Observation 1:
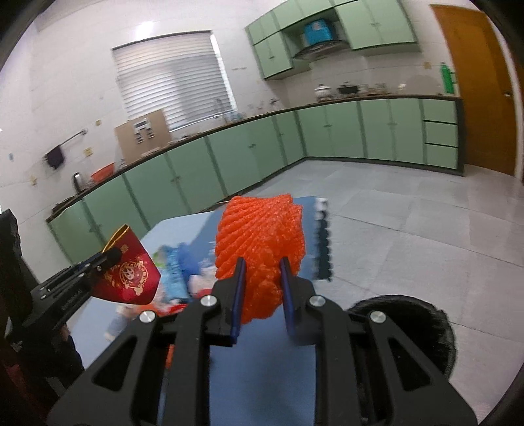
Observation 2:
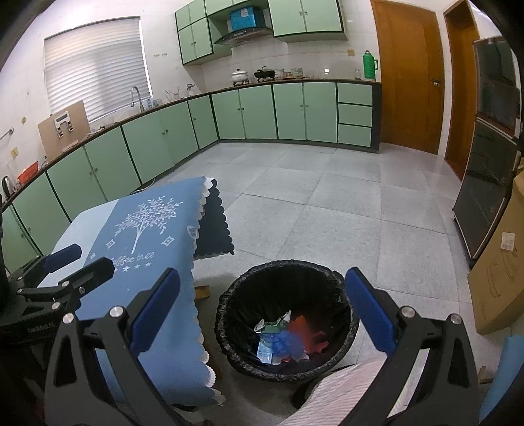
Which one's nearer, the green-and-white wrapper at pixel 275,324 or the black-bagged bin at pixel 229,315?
The black-bagged bin.
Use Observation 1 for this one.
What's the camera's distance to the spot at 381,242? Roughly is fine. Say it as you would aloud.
Nine hundred seventy-nine millimetres.
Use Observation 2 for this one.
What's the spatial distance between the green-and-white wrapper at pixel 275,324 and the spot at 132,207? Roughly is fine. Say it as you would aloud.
Five hundred eighty-six millimetres.
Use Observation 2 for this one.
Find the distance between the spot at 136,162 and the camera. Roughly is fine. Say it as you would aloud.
One thousand six hundred ninety-four millimetres.
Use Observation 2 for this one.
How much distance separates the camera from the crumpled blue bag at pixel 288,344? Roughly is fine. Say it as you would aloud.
Five hundred millimetres.
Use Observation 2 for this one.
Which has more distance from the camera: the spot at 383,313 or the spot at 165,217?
The spot at 165,217.
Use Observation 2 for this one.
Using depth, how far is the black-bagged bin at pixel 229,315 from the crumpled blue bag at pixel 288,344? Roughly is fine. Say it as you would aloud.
Two hundred six millimetres.
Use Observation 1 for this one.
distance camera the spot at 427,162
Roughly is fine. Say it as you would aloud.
One thousand four hundred seventy-four millimetres.
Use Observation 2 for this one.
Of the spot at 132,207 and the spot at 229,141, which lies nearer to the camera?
The spot at 132,207.
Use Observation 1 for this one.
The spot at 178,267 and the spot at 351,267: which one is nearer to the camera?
The spot at 178,267.
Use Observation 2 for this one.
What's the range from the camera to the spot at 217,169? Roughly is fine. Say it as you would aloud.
One thousand nine hundred eighteen millimetres.
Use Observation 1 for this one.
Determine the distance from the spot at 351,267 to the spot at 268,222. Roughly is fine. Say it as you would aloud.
Nine hundred sixteen millimetres.
